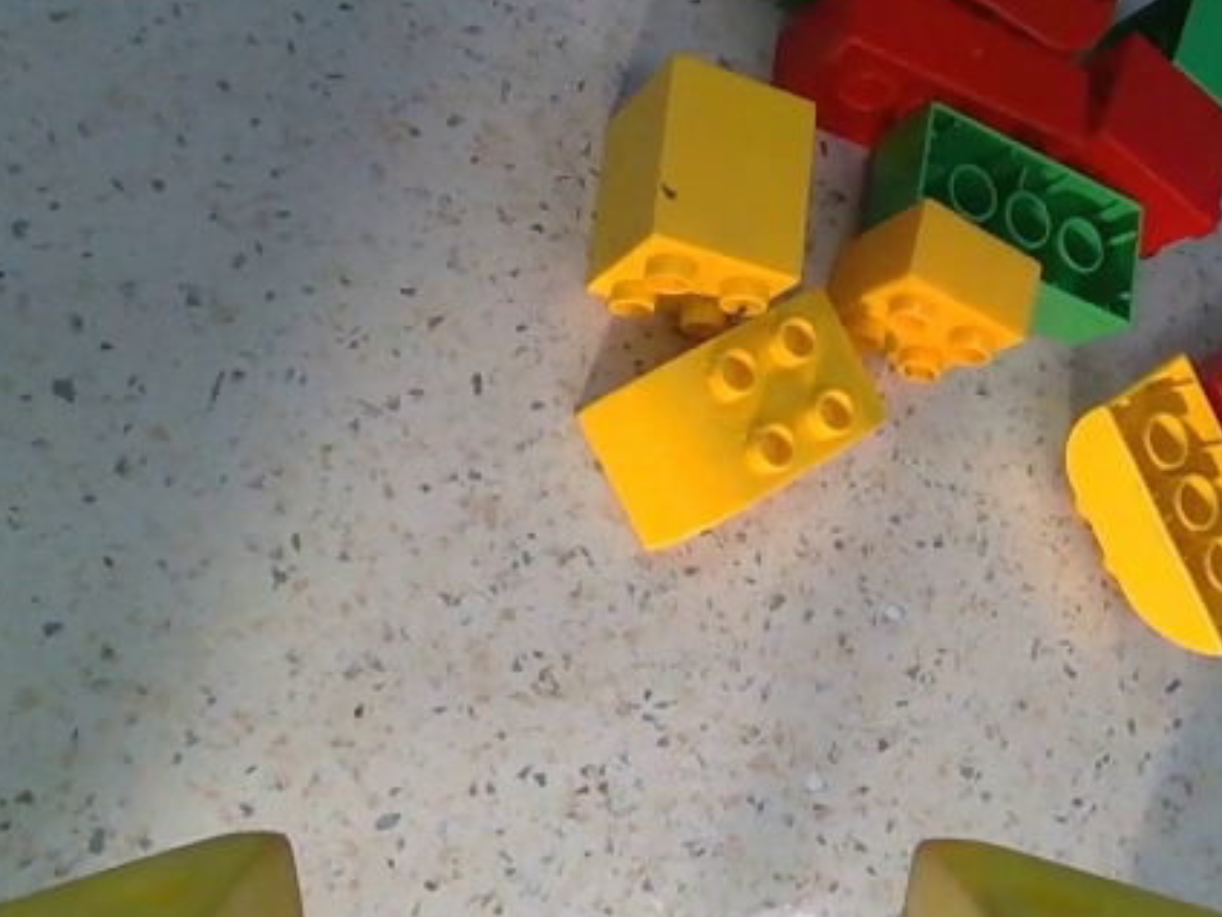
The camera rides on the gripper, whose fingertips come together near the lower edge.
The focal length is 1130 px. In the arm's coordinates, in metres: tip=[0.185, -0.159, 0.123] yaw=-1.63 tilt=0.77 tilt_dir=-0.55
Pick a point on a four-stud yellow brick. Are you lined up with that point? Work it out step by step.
Four-stud yellow brick: at (704, 185)
Where the gripper would land if lowered straight down: (331, 791)
Gap right in the picture ≈ 0.056 m
Gap up in the picture ≈ 0.109 m
Picture right, in the arm's axes = (cos(yaw), sin(yaw)) = (cos(-1.63), sin(-1.63)) = (-0.059, -0.998)
Picture up, in the arm's axes = (-sin(yaw), cos(yaw)) = (0.998, -0.059)
Move = gap right × picture right + gap up × picture up = 0.056 × (-0.059, -0.998) + 0.109 × (0.998, -0.059) = (0.105, -0.062) m
New position = tip + move = (0.185, -0.159) + (0.105, -0.062) = (0.290, -0.221) m
Length of the move = √(0.105² + (-0.062)²) = 0.122 m
Lined up (within 0.02 m)? 0.122 ≥ 0.02, so no
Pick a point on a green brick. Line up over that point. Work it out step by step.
Green brick: at (1067, 220)
Where the gripper would land if lowered straight down: (331, 791)
Gap right in the picture ≈ 0.159 m
Gap up in the picture ≈ 0.127 m
Picture right, in the arm's axes = (cos(yaw), sin(yaw)) = (cos(-1.63), sin(-1.63)) = (-0.059, -0.998)
Picture up, in the arm's axes = (-sin(yaw), cos(yaw)) = (0.998, -0.059)
Move = gap right × picture right + gap up × picture up = 0.159 × (-0.059, -0.998) + 0.127 × (0.998, -0.059) = (0.117, -0.166) m
New position = tip + move = (0.185, -0.159) + (0.117, -0.166) = (0.302, -0.325) m
Length of the move = √(0.117² + (-0.166)²) = 0.203 m
Lined up before the move (within 0.02 m)? 0.203 ≥ 0.02, so no
